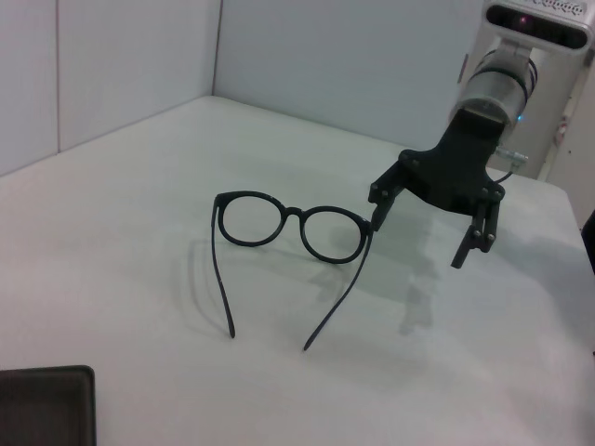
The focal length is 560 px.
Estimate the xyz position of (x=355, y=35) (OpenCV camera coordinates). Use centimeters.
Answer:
(9.9, -29.1, 87.3)

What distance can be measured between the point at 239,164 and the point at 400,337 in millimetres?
351

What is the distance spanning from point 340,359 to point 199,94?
2.118ft

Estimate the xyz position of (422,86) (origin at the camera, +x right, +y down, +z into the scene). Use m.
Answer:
(0.202, -0.214, 0.875)

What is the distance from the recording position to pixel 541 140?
201.7 centimetres

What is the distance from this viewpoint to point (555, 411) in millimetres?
402

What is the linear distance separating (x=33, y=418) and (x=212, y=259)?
0.713 ft

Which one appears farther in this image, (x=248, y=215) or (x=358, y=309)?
(x=248, y=215)

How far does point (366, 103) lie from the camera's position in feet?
2.984

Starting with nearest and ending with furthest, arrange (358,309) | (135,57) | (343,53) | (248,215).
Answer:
1. (358,309)
2. (248,215)
3. (135,57)
4. (343,53)

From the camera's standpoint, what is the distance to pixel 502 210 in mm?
733

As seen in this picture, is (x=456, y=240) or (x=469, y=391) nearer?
(x=469, y=391)

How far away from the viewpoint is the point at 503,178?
2.658 ft

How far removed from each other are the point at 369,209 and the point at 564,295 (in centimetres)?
22.1

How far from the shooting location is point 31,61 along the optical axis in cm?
55.0

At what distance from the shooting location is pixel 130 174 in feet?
2.078

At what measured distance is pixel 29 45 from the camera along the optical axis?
1.773ft

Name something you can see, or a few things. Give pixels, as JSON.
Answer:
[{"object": "glasses", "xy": [296, 214]}]
